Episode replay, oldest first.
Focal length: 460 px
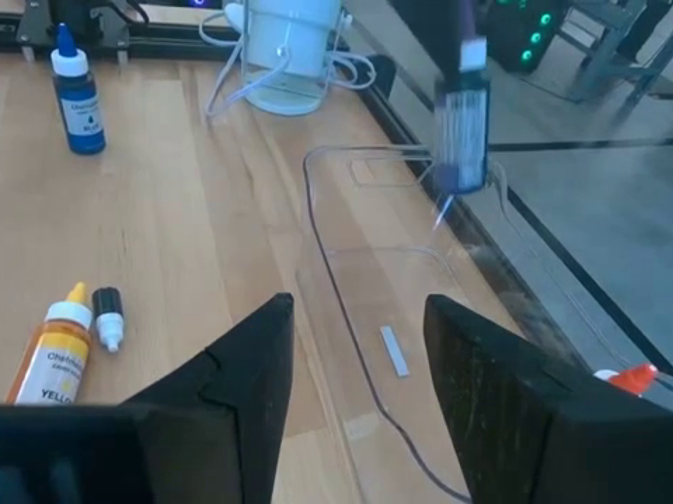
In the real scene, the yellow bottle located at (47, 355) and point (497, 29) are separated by 376.6cm, point to point.
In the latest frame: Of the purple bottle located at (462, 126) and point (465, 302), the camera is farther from point (465, 302).
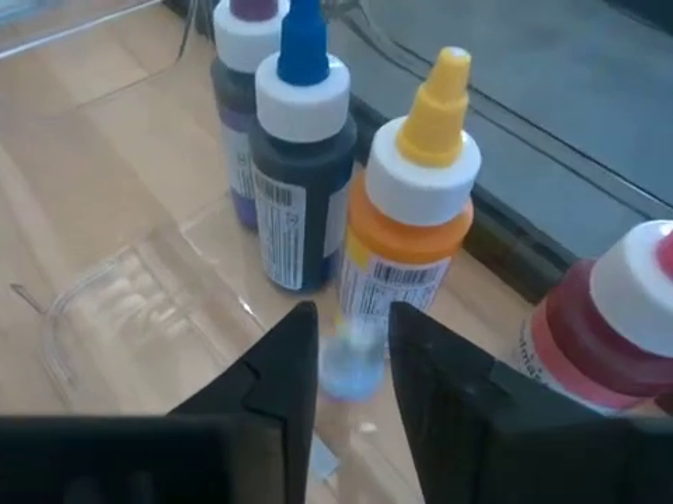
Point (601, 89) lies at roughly 160.3cm from the camera.
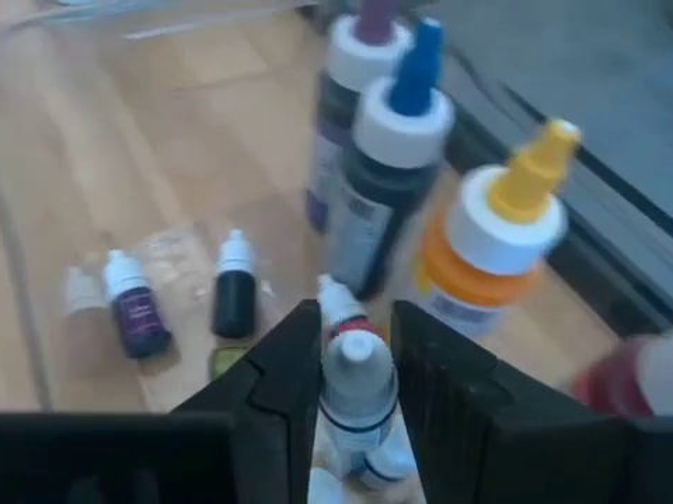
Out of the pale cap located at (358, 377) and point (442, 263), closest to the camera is the pale cap located at (358, 377).
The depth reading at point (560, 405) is 6.2cm.
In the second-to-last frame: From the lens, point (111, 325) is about 18.6cm away.
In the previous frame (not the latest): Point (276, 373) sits 6.9cm from the camera.
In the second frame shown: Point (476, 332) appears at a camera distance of 19.9cm.
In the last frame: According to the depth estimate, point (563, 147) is 10.5cm from the camera.
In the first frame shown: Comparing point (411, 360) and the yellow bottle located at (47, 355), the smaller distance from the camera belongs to the yellow bottle located at (47, 355).
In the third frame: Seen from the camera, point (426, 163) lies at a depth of 14.8cm.
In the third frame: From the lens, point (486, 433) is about 6.3cm away.
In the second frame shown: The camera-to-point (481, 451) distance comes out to 6.7cm.
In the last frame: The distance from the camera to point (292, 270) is 21.4cm.
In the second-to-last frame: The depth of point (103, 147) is 24.5cm.
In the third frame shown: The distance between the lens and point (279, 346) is 7.8cm.
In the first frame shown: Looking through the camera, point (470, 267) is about 44.9cm away.
